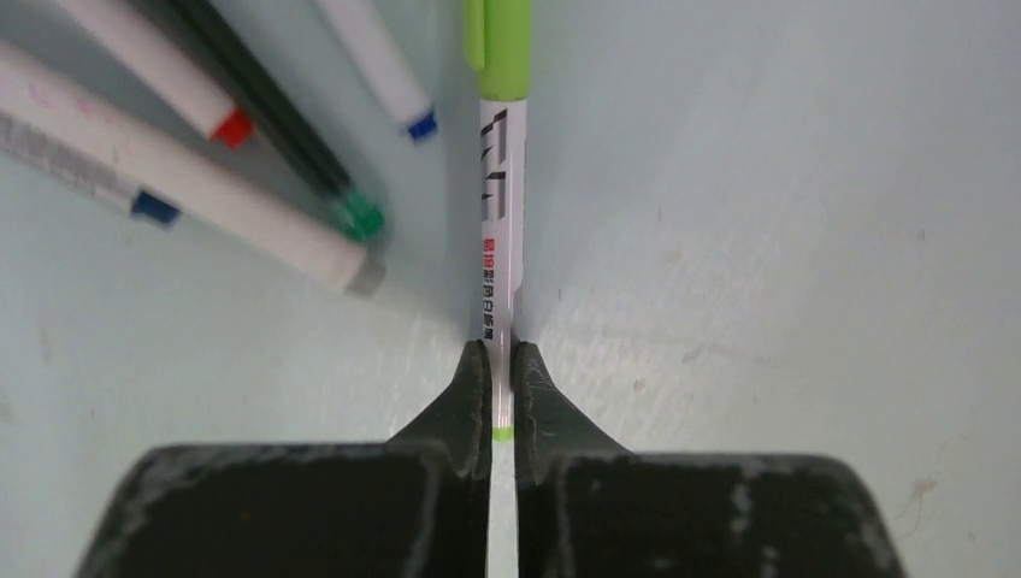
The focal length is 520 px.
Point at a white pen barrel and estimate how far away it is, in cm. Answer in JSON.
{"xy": [51, 102], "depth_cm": 10.1}
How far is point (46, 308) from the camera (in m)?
0.137
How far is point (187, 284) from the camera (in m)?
0.137
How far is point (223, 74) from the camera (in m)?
0.105
